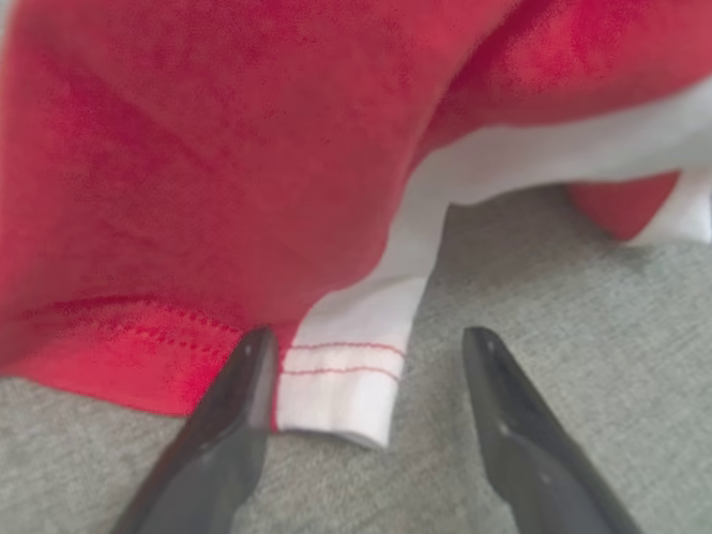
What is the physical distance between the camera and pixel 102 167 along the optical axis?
0.213 feet

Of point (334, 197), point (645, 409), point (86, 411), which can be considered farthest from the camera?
point (645, 409)

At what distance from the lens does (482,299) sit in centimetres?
11.6

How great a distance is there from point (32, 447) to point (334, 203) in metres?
0.06

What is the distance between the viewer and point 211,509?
70 mm

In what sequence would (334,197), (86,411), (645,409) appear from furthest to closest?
(645,409), (86,411), (334,197)

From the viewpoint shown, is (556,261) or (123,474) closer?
(123,474)

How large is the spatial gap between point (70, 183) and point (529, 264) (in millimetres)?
96

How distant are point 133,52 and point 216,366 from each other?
5.7cm

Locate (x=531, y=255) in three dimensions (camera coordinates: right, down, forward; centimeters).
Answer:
(4.2, -0.3, 12.5)

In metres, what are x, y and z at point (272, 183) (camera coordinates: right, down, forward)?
(-0.010, -0.010, 0.068)

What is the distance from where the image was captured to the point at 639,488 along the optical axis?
0.11 m

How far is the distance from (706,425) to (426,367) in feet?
0.23

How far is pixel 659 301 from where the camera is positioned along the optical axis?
5.07 inches

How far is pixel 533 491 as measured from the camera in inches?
2.80

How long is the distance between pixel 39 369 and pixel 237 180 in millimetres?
51

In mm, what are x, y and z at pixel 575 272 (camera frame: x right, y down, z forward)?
(53, 1, 126)

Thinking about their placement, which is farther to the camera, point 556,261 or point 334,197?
point 556,261

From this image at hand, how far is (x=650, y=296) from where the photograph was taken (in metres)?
0.13

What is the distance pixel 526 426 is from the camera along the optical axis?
0.253 feet

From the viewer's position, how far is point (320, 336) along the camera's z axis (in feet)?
0.32

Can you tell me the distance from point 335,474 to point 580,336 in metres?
0.06
